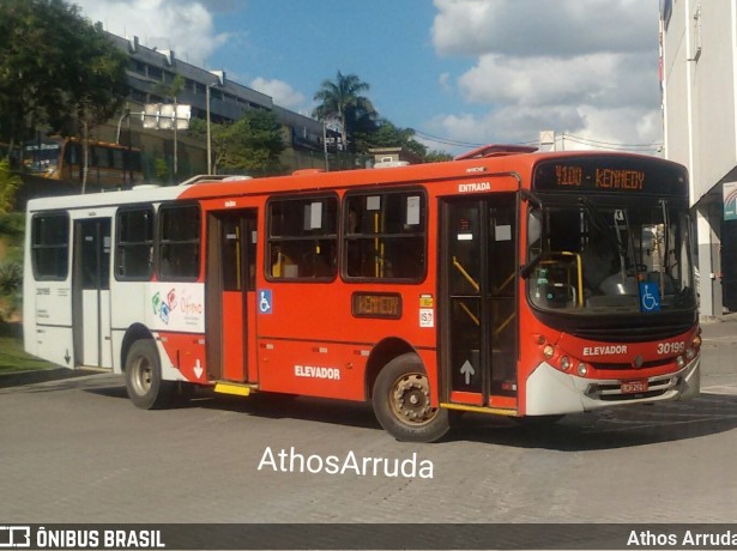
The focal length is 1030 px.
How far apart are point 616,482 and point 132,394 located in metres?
8.28

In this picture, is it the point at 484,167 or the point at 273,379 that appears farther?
the point at 273,379

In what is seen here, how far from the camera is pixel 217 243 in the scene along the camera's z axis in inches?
551

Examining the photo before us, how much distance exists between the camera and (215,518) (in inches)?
323

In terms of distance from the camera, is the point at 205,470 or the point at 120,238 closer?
the point at 205,470

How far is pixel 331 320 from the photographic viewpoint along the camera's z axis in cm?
1218

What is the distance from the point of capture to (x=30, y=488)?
9.43m

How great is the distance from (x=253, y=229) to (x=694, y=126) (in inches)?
1169

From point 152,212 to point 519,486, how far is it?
310 inches

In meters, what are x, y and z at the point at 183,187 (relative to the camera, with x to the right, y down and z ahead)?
(-2.60, -1.24, 14.59)

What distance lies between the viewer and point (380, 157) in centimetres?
1331

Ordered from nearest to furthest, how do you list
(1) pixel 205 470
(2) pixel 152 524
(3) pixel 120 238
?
(2) pixel 152 524
(1) pixel 205 470
(3) pixel 120 238

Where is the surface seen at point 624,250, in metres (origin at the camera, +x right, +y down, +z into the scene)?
(2.61, -0.25, 10.52)

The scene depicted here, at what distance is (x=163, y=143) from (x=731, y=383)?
58.5m

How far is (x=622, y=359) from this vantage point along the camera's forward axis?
10.4 m

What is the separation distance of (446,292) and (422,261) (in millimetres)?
448

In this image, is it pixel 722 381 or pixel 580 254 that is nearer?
pixel 580 254

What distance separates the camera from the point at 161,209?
14776 millimetres

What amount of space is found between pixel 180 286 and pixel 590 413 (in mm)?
5759

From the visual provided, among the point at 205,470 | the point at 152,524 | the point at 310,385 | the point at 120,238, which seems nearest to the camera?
the point at 152,524

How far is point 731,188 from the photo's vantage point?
23560 mm

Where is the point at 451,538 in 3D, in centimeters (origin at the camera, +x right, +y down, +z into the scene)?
(59, 189, 744)

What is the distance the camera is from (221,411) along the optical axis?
47.6ft
